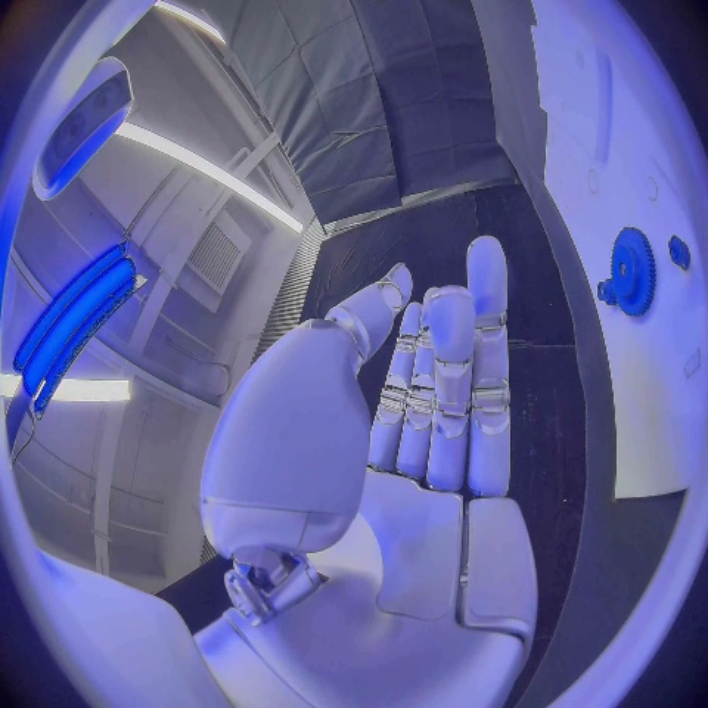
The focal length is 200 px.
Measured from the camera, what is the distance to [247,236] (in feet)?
6.78

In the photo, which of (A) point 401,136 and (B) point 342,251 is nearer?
(A) point 401,136

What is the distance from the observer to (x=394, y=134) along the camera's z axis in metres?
0.84

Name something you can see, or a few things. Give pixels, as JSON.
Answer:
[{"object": "gear", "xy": [630, 272]}]

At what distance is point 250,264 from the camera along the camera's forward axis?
2.17 m

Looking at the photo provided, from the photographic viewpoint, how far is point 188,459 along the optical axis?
1564 mm

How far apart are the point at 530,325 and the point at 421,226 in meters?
0.66

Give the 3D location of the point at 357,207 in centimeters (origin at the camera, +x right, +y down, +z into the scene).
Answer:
(0.7, -78.9, 119.0)

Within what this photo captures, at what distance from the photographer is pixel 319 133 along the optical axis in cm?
89.9

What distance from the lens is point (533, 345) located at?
58.9cm

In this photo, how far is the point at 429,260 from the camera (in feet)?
2.73

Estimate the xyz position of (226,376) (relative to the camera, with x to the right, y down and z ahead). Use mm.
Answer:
(-1617, 207, 2178)

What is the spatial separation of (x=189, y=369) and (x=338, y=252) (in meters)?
1.80

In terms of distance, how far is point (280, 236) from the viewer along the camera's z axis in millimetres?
2134

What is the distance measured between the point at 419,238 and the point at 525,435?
85.1 cm

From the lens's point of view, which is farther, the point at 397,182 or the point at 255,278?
the point at 255,278

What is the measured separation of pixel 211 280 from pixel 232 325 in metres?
0.49
